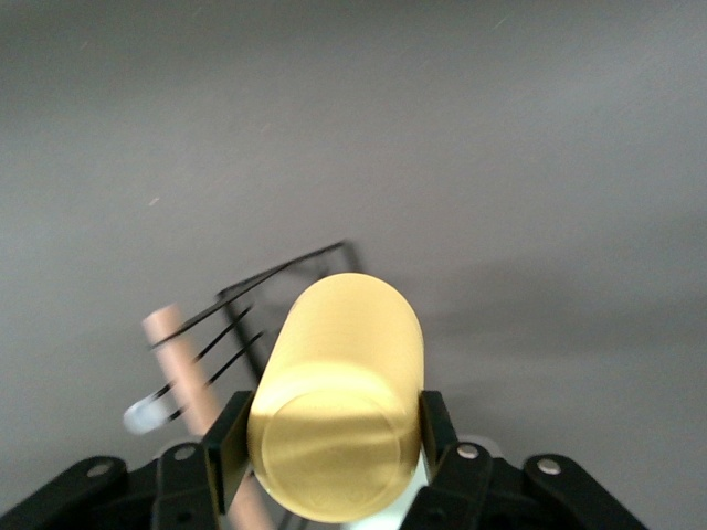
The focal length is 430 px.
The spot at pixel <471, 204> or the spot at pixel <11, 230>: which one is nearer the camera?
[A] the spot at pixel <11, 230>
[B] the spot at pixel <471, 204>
B
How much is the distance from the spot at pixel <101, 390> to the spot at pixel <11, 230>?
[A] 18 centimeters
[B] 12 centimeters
A
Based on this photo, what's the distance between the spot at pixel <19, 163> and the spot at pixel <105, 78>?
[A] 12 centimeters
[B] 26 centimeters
A
